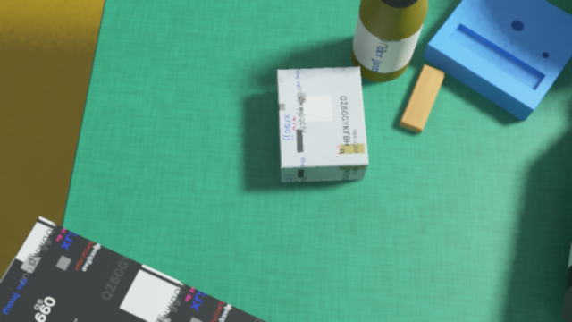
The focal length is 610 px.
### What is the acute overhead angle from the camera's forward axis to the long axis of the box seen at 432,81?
25 deg

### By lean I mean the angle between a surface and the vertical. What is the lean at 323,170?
1 deg

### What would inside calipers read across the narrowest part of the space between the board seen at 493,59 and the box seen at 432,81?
5 mm

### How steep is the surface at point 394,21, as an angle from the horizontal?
65 deg

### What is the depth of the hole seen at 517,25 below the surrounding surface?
9 mm

